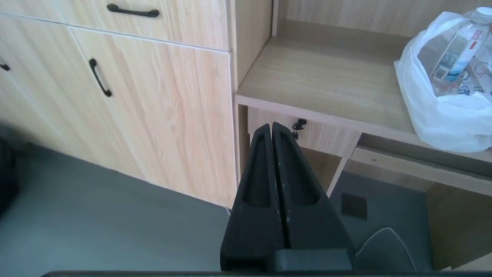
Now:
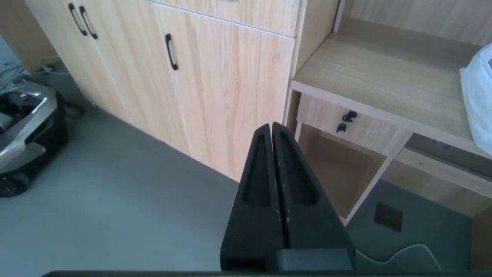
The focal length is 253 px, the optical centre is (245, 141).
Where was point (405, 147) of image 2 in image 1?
[357, 146]
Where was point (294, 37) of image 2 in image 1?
[228, 51]
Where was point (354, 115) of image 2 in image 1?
[304, 122]
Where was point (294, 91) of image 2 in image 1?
[239, 105]
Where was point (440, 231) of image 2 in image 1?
[401, 212]
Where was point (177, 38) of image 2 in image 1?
[104, 63]
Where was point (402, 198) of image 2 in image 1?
[364, 186]
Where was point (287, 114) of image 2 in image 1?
[238, 128]
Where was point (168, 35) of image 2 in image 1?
[93, 60]
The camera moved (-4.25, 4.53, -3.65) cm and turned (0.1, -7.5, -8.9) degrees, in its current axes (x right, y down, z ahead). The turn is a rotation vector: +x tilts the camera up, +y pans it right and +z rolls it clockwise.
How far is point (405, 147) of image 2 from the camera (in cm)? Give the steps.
Match in image 1: (357, 146)
Lens distortion: small
Without the rotation = (357, 146) rotated by (-0.1, 7.5, 8.9) degrees = (397, 168)
Shift in y = 168 - 147 = 21 px
Pixels from centre = 168 - 141 = 27 px
Depth = (focal length * move down - pixels from centre * move ahead) / shift = (253 * 4.53 - 27 * (-3.65)) / 21 = (1146.09 - (-98.55)) / 21 = 1244.64 / 21 = 59.3 cm
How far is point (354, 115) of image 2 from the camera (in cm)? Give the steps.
Match in image 1: (304, 122)
Lens distortion: small
Without the rotation = (304, 122) rotated by (-0.1, 7.5, 8.9) degrees = (342, 134)
Shift in y = 134 - 115 = 19 px
Pixels from centre = 134 - 141 = -7 px
Depth = (focal length * move down - pixels from centre * move ahead) / shift = (253 * 4.53 - (-7) * (-3.65)) / 19 = (1146.09 - 25.55) / 19 = 1120.54 / 19 = 59.0 cm
